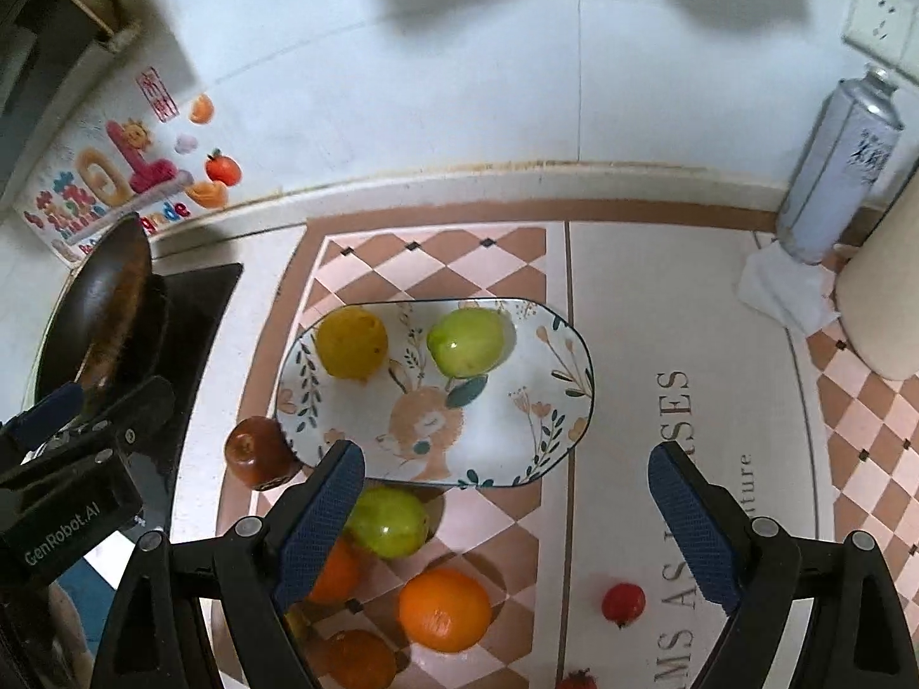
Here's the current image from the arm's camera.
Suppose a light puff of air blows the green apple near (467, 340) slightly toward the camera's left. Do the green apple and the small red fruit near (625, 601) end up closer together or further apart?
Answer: further apart
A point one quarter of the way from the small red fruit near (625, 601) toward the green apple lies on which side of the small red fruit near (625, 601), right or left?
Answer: left
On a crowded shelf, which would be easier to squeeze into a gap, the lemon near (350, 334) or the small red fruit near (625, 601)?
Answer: the small red fruit
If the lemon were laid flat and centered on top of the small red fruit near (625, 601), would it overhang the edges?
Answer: yes
